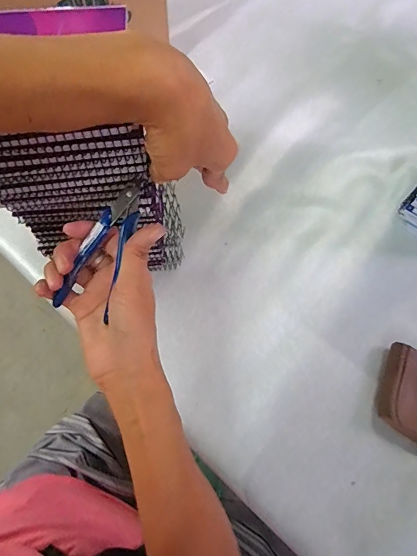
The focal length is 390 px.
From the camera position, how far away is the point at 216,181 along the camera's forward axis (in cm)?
31.5

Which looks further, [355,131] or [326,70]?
[326,70]

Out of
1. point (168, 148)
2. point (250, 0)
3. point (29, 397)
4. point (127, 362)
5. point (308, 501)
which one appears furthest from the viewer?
point (29, 397)

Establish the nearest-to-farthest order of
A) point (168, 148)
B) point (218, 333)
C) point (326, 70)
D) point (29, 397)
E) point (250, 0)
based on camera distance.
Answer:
point (168, 148)
point (218, 333)
point (326, 70)
point (250, 0)
point (29, 397)

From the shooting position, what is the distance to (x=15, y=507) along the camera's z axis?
444 millimetres

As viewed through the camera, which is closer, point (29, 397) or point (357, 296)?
point (357, 296)

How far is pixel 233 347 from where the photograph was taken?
1.537 feet

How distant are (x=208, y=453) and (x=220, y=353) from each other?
10.8cm

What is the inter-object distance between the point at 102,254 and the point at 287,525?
31.6 cm

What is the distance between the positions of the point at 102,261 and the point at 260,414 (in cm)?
24.4

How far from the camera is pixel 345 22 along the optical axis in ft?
2.357

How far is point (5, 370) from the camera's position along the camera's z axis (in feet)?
4.424

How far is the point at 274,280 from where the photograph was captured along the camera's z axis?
19.99 inches

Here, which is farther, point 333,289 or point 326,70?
point 326,70

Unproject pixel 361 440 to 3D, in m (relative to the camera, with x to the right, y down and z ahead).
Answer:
(0.161, 0.171, 0.426)

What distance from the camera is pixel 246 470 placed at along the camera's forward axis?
16.23 inches

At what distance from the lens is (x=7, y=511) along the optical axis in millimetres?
439

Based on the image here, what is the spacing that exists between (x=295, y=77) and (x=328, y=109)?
0.096 meters

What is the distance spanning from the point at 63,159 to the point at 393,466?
1.409 feet

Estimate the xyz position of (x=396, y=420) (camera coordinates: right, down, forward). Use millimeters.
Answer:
(192, 146, 414)

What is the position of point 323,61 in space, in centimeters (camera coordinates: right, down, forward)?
(20.2, -38.1, 68.2)

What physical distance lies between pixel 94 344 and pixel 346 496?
0.297 metres

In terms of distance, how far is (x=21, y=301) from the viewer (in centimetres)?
139.0
